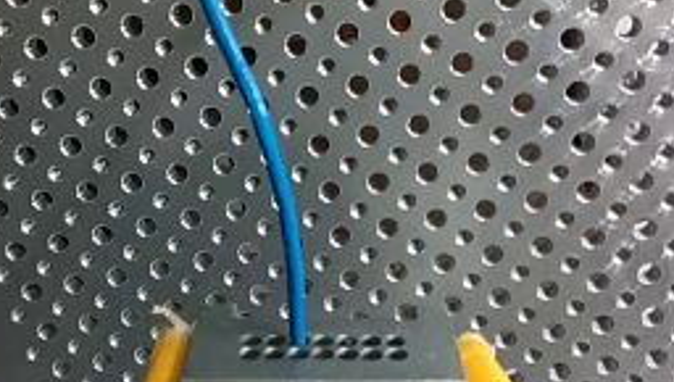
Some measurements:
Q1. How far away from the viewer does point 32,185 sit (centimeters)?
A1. 33.0 cm.

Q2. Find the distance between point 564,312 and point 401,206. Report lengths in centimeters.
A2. 8.3 cm.

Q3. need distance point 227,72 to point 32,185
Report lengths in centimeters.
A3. 9.8 cm.

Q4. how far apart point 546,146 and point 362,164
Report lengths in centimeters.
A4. 7.2 cm.

